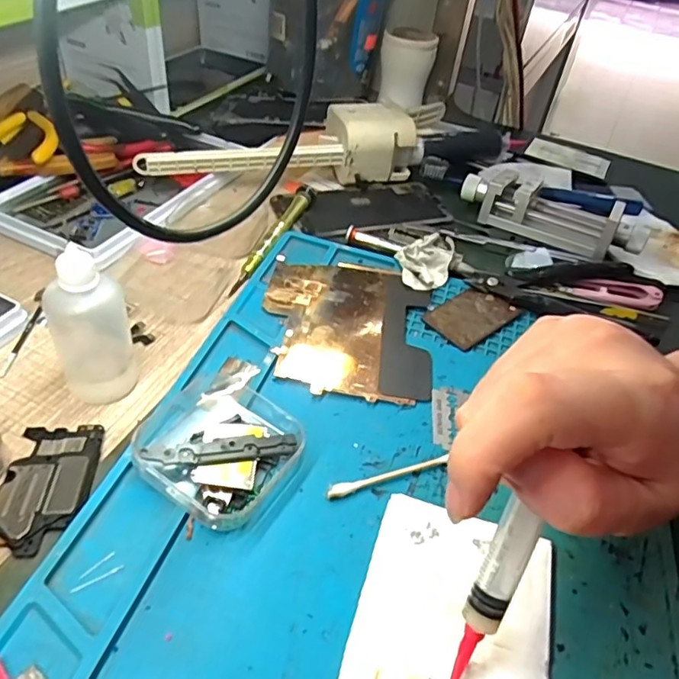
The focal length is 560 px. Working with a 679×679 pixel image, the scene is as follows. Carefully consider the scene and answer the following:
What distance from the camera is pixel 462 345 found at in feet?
1.11

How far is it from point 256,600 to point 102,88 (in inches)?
18.29

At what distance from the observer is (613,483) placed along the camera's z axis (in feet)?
0.57

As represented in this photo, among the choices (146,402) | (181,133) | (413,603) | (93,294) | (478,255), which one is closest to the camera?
(413,603)

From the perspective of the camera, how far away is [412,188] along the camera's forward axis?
1.584 ft

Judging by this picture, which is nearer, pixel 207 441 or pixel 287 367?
pixel 207 441

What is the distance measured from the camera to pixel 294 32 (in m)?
0.53

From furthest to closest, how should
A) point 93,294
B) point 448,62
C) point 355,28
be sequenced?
point 448,62 > point 355,28 > point 93,294

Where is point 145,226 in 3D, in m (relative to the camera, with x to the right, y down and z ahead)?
(-0.064, -0.038, 0.187)

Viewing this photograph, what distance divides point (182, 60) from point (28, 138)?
11.60 inches

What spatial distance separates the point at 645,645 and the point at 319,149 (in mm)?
383

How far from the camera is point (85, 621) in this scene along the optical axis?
206 mm

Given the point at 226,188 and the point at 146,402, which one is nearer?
the point at 146,402

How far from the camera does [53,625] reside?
203 millimetres

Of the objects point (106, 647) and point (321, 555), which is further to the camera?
point (321, 555)

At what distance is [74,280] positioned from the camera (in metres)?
0.25

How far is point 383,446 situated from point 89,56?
43.4 cm

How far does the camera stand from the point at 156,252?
380 millimetres

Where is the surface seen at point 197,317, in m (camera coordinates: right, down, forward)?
(-0.086, -0.013, 0.343)

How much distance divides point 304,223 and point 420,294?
0.11 metres

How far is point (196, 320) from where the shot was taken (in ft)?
1.12

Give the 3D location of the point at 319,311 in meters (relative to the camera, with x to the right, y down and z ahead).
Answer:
(-0.012, -0.017, 0.343)

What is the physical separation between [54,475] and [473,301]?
10.15 inches
